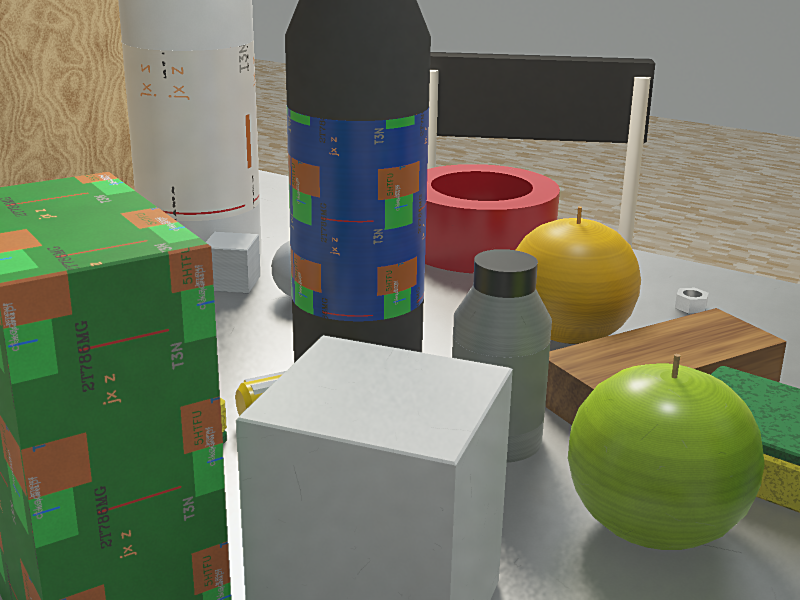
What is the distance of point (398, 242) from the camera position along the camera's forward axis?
555 millimetres

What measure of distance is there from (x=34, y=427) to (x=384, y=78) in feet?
0.901

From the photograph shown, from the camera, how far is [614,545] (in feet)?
1.479

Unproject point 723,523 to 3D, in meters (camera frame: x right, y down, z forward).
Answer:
(0.130, 0.090, 0.420)

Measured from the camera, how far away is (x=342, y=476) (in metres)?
0.343

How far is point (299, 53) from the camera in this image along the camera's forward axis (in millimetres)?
522

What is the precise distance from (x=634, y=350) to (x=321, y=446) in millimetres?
271

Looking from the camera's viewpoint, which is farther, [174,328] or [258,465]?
[258,465]

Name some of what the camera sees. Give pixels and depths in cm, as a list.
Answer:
- box [374,477]: 33.9 cm
- nut [691,300]: 67.8 cm

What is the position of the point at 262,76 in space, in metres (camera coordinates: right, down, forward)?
(-0.786, -1.278, 5.961)

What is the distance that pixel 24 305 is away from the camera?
0.293m

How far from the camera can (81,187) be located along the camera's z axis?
1.215 ft

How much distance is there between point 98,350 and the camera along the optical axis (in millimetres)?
310

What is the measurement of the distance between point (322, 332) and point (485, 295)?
11.9cm

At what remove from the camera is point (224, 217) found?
2.364 feet

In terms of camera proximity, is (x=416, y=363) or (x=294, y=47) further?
(x=294, y=47)

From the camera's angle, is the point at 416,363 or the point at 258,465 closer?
the point at 258,465

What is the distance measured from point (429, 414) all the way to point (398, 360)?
42 millimetres
